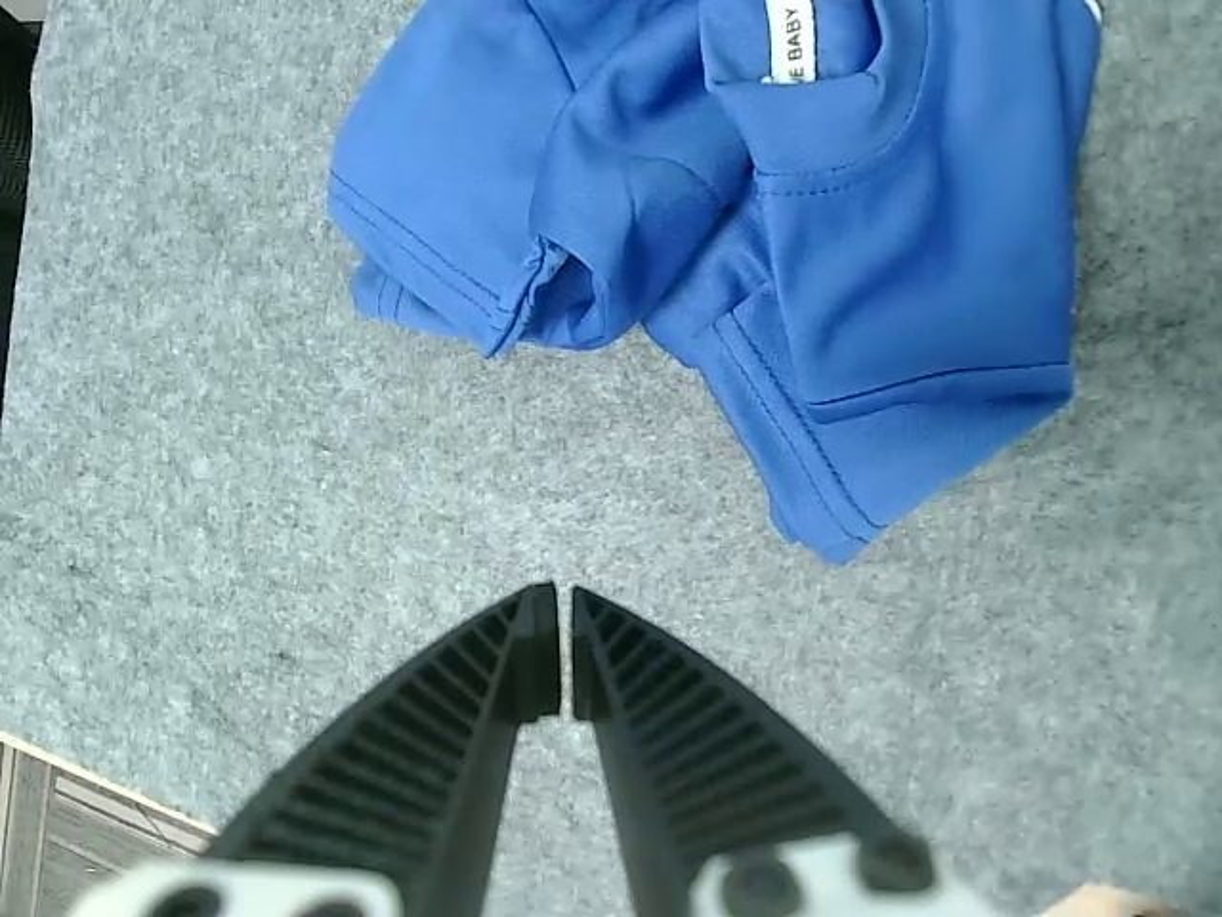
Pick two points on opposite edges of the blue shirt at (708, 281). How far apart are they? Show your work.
Actual size ≈ 21.3 cm
Endpoints: (354, 281), (1075, 281)
Size in the image = 1075 - 354 = 721 px
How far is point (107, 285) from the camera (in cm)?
34.6
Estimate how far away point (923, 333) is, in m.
0.204
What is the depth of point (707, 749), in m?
0.092
